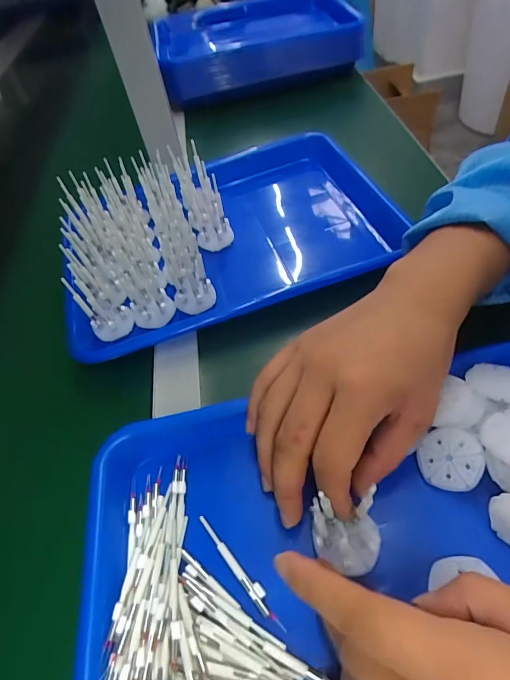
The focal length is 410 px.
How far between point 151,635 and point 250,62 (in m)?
0.70

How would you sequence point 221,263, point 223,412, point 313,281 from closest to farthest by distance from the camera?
point 223,412 < point 313,281 < point 221,263

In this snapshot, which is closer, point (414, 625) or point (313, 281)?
point (414, 625)

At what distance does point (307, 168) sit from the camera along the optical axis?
0.51m

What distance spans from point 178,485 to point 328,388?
0.420ft

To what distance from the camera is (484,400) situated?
0.26m

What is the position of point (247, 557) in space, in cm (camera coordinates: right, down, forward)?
(-0.5, 13.3, 25.2)

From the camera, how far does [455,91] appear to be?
1.97m

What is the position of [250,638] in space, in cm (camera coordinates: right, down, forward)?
(-0.2, 16.1, 22.1)

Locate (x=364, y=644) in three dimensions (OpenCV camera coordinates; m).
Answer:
(0.044, 0.122, 0.165)

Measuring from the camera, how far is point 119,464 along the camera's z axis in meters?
0.29

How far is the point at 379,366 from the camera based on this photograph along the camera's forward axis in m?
0.23

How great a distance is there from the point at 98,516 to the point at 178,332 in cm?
15.2

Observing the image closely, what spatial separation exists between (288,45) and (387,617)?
2.306ft

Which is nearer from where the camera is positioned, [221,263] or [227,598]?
[227,598]

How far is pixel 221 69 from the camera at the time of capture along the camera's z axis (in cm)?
62.4

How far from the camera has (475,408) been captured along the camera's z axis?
261 millimetres

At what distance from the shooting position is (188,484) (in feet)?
0.92

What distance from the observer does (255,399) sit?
274mm

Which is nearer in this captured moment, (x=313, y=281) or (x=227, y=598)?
(x=227, y=598)

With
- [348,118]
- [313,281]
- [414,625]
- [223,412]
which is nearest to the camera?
[414,625]

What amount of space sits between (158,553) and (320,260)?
0.942ft

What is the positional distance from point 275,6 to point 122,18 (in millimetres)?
572
